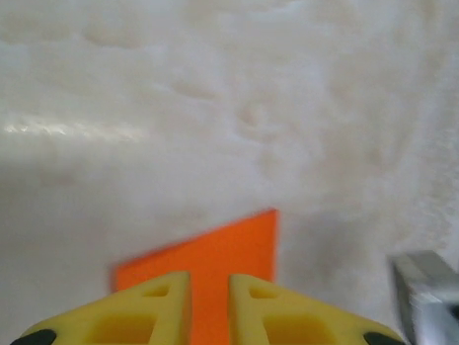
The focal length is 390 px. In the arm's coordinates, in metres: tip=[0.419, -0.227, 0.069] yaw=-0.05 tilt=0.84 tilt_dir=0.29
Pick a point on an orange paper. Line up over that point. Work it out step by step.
Orange paper: pixel (240, 248)
Where the gripper would land: (95, 230)
Offset right in the picture ≈ 0.074 m
Offset up in the picture ≈ -0.031 m
Picture right, in the arm's axes = (cos(yaw), sin(yaw)) = (cos(-0.05), sin(-0.05)) = (0.999, -0.050)
Picture up, in the arm's axes = (-sin(yaw), cos(yaw)) = (0.050, 0.999)
Move = offset right * picture right + offset up * picture up = 0.074 * (0.999, -0.050) + (-0.031) * (0.050, 0.999) = (0.072, -0.035) m
New position = tip + move = (0.419, -0.227) + (0.072, -0.035) = (0.491, -0.262) m
Length of the move = sqrt(0.072^2 + (-0.035)^2) = 0.080 m
Already lined up (within 0.02 m)? 0.080 >= 0.02, so no
